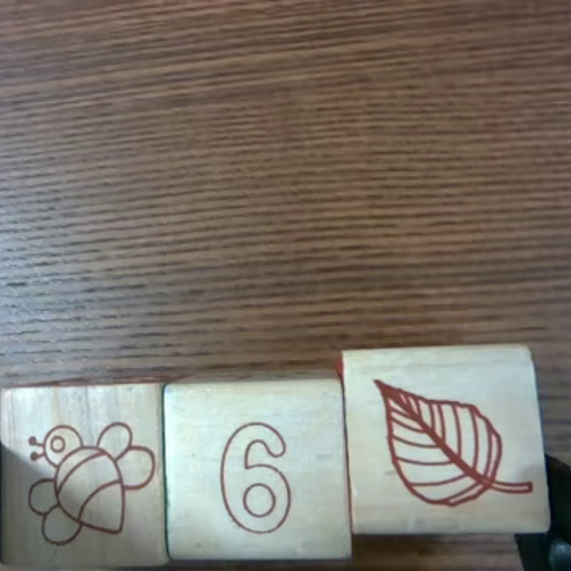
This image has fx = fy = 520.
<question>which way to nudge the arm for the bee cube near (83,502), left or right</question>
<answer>left</answer>
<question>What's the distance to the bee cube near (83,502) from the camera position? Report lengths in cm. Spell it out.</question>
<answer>eight centimetres</answer>
